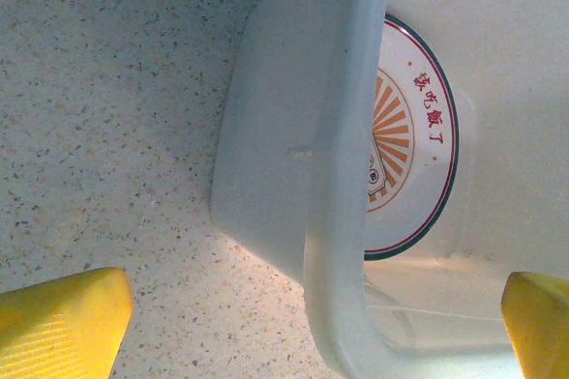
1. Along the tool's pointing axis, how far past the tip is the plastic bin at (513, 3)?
~218 millimetres
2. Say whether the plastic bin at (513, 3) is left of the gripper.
No
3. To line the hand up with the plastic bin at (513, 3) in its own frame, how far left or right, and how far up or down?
Right 139 millimetres and up 47 millimetres
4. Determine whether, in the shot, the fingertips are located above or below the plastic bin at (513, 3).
Below
